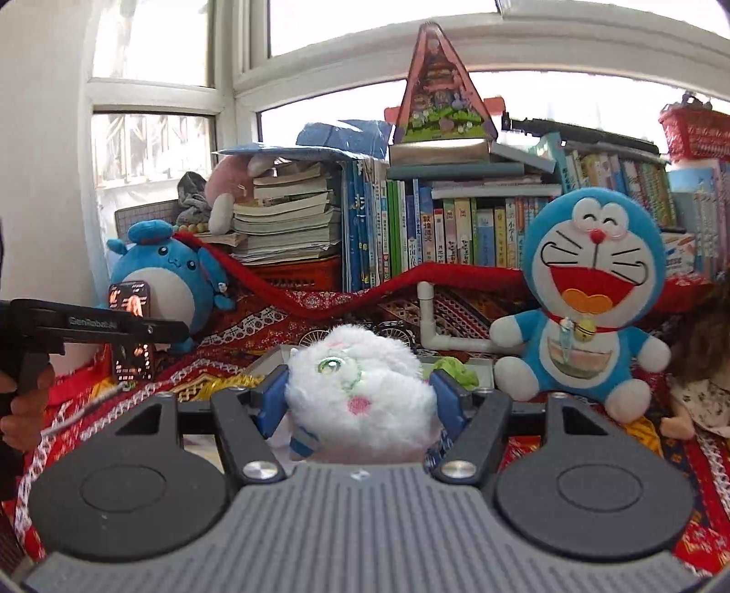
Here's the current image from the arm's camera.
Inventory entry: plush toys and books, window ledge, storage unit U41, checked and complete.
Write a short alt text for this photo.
A gripper holds a fluffy white toy in front of books and blue plush toys by a window.
dist point [545, 160] to the blue cat plush at [589, 301]?
Taking depth into account, point [545, 160] and the blue cat plush at [589, 301] are 25.5 centimeters apart.
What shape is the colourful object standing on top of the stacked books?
A triangle.
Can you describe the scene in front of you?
My gripper is holding a fluffy white plush toy in front of a surface covered with red patterned cloth. Behind it are rows and stacks of books beneath bright windows, with a large blue and white plush on the right and a round blue plush on the left. At the left edge, a hand holds a dark device.
What's the depth to the white pipe at [429, 319]?
Relative to the camera, the white pipe at [429, 319] sits at a depth of 50.7 centimeters.
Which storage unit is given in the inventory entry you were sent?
Storage unit U41.
In the actual world, the fluffy white plush toy at [361, 392] is how far from the white pipe at [429, 319]?
In the real scene, the fluffy white plush toy at [361, 392] and the white pipe at [429, 319] are separated by 40.4 centimeters, point to point.
the depth at the fluffy white plush toy at [361, 392]?
Seen from the camera, the fluffy white plush toy at [361, 392] lies at a depth of 11.7 centimeters.
